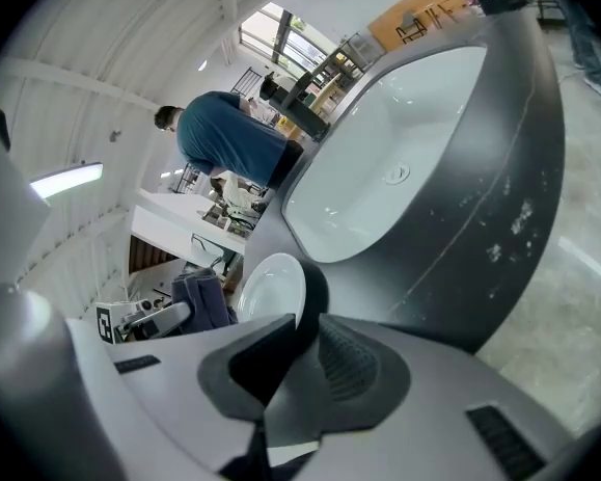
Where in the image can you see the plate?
(266, 290)

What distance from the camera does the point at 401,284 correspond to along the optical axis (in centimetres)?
8.9

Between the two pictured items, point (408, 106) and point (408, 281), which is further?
point (408, 106)

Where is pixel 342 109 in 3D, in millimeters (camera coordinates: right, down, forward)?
(108, -347, 334)

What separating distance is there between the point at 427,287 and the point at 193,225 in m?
3.245

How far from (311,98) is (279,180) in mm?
1187

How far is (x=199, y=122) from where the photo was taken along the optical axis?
29.39 inches

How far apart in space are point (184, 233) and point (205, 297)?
152.92 inches

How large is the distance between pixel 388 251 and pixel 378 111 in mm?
406

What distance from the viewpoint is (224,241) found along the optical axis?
289.2 cm

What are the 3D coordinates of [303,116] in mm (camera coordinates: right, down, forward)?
(6, -297, 317)

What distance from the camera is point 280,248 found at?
0.257 meters

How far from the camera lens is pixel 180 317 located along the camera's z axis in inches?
6.59

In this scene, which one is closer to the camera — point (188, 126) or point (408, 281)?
point (408, 281)

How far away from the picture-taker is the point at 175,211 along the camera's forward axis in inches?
95.25

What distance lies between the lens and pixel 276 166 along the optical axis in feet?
3.508

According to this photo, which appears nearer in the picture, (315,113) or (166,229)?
(315,113)

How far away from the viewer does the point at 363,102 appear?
0.958 feet
